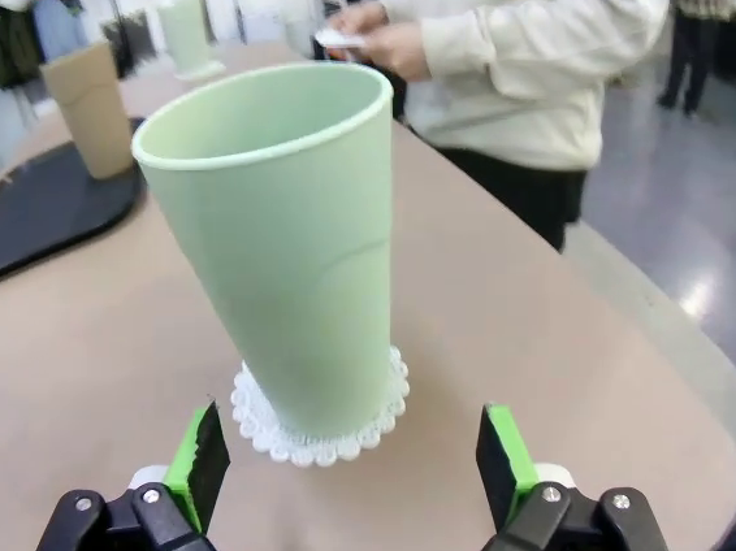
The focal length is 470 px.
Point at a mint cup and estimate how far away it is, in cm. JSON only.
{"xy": [267, 169], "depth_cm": 11.4}
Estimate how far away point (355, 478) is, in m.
0.21
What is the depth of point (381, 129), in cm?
13.2
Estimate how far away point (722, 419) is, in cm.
102.9
